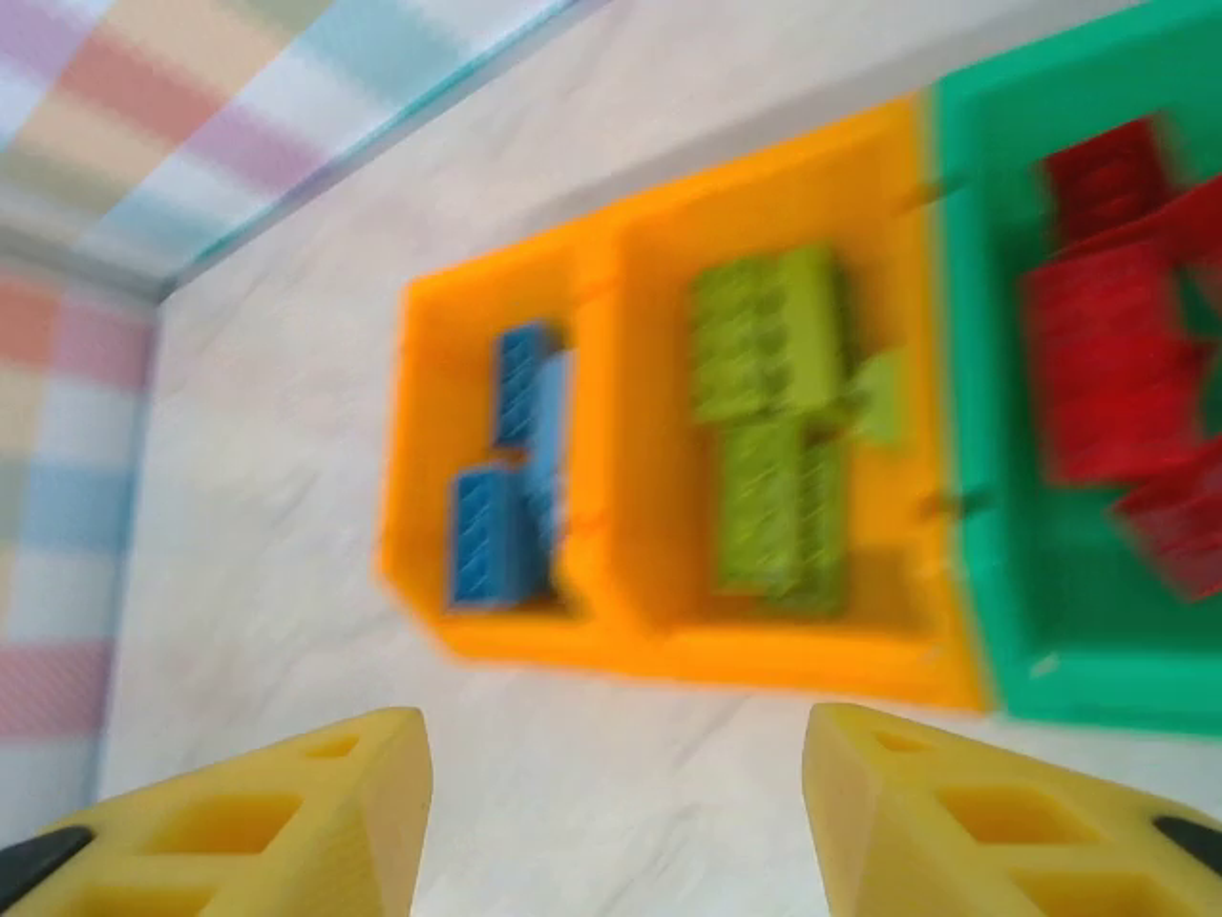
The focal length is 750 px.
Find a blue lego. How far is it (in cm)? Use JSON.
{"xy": [524, 344], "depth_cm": 38.0}
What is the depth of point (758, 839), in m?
0.29
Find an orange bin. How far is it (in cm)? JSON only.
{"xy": [608, 276], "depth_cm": 27.9}
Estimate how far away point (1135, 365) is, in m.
0.20
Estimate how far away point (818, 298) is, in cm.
27.3
